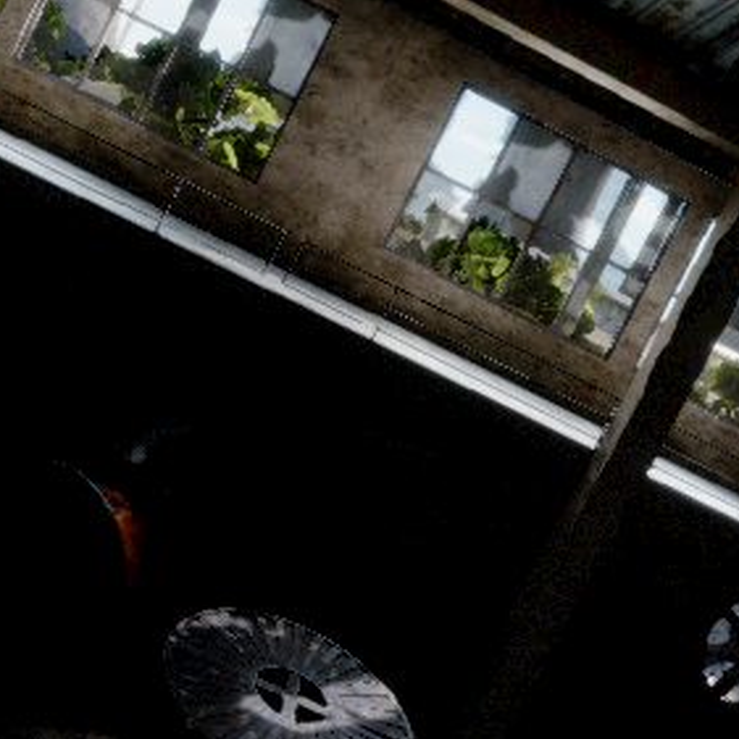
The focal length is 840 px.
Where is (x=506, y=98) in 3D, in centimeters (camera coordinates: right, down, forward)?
(195, -392, 1155)

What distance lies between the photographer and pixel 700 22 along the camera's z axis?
10342 mm

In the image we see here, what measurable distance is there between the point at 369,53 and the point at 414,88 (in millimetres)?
783

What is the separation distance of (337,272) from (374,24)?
3.51 meters

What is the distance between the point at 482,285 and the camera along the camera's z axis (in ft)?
89.0

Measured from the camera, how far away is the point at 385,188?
11.8m

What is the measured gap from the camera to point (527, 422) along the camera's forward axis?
985 centimetres

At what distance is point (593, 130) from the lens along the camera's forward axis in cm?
1161

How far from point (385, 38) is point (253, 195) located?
289cm

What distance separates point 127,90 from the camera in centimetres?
2811

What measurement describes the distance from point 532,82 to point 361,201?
2.96 metres

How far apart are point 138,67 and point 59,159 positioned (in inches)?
590

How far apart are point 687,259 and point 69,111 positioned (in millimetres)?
9031

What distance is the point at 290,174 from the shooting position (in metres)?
11.8

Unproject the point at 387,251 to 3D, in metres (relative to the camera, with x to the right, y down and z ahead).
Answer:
(0.28, -1.77, 11.98)

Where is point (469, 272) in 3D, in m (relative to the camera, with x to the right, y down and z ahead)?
(3.21, -3.26, 26.46)

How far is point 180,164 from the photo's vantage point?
464 inches

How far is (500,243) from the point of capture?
88.0 feet
